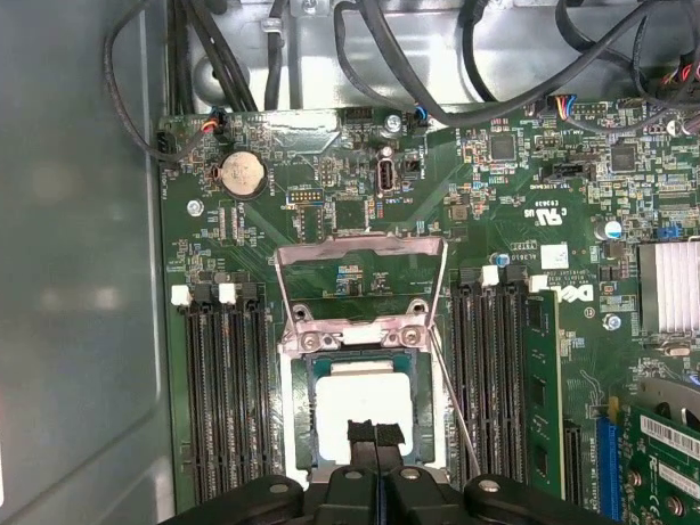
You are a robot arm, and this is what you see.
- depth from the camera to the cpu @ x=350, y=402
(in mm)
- 205 mm.
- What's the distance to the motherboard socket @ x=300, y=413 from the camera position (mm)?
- 212 mm.
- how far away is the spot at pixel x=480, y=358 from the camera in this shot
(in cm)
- 21.2 cm.
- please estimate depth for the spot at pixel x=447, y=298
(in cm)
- 21.4 cm.
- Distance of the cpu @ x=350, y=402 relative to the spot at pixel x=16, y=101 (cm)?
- 16.3 cm.
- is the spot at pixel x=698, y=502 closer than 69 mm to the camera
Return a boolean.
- False
